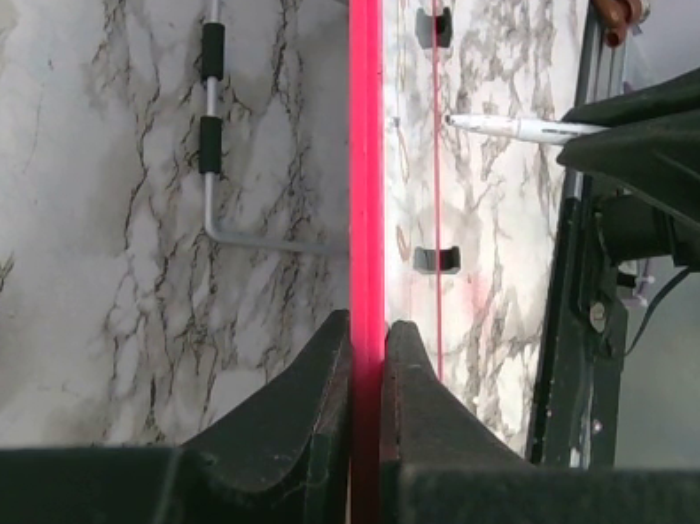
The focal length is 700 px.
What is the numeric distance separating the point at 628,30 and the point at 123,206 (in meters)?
0.651

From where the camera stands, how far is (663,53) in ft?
2.694

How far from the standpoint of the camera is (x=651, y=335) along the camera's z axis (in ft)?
2.357

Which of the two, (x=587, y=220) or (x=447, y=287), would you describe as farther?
(x=587, y=220)

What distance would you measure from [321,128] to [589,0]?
0.473m

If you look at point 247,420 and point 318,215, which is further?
point 318,215

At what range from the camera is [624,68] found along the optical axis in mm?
762

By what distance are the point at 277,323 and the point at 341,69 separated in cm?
15.8

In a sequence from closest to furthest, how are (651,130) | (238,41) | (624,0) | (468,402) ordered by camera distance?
(651,130)
(238,41)
(468,402)
(624,0)

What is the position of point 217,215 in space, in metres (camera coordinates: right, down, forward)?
(-0.062, -0.022, 0.331)

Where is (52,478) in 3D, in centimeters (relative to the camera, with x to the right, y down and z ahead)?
(-1.6, 1.2, 3.8)

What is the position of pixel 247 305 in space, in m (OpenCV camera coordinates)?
(-0.049, 0.021, 0.337)

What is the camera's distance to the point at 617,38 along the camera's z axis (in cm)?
72.5

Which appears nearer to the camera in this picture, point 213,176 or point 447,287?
point 213,176

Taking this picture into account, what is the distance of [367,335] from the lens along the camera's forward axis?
12.3cm

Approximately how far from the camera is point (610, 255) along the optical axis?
630 millimetres

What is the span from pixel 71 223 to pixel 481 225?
30.2 cm

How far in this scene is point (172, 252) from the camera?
31.0 centimetres

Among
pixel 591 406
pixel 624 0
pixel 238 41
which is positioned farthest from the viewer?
pixel 624 0

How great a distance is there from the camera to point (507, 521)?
0.036 meters

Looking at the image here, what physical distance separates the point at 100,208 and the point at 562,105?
18.68 inches

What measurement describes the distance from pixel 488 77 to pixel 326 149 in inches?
8.16

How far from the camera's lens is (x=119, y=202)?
295 mm
